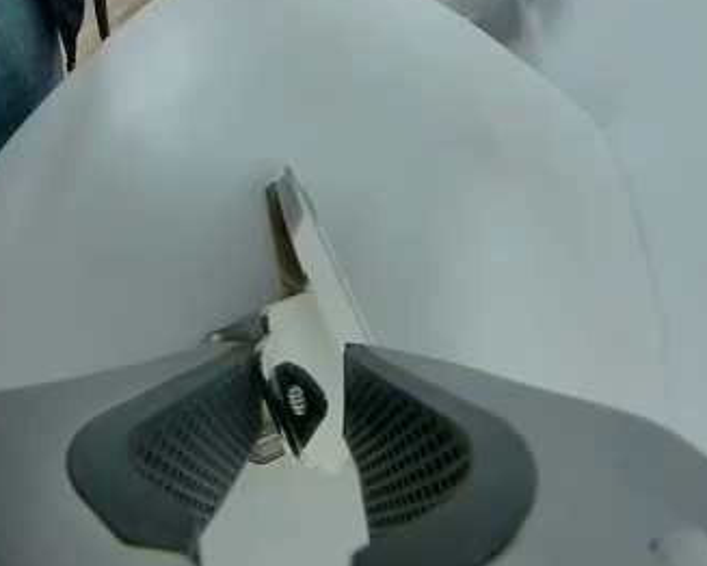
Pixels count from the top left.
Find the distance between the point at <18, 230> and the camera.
10.1 centimetres
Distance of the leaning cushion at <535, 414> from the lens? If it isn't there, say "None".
None
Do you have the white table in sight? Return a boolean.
true
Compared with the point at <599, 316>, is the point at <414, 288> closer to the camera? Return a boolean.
true
